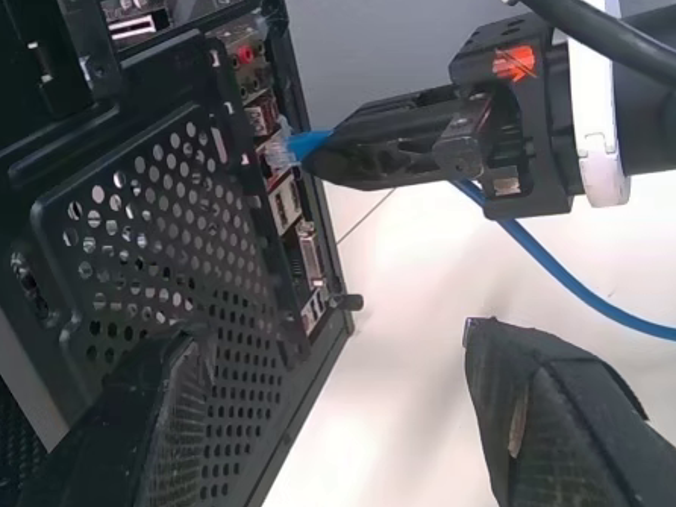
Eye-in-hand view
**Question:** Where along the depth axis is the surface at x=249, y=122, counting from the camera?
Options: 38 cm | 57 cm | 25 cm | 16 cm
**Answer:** 25 cm

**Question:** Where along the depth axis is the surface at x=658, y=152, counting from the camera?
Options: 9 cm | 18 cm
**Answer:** 18 cm

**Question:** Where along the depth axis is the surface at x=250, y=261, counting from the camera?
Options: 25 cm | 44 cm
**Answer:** 25 cm

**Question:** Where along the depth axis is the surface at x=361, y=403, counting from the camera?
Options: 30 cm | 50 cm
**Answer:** 30 cm

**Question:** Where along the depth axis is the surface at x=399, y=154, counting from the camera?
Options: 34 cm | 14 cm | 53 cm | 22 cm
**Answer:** 22 cm

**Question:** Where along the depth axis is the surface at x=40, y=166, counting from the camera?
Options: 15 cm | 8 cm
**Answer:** 15 cm

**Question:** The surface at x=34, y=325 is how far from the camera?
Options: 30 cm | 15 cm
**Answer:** 15 cm

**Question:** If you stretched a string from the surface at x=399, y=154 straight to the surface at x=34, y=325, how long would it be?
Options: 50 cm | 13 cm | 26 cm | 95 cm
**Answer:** 13 cm

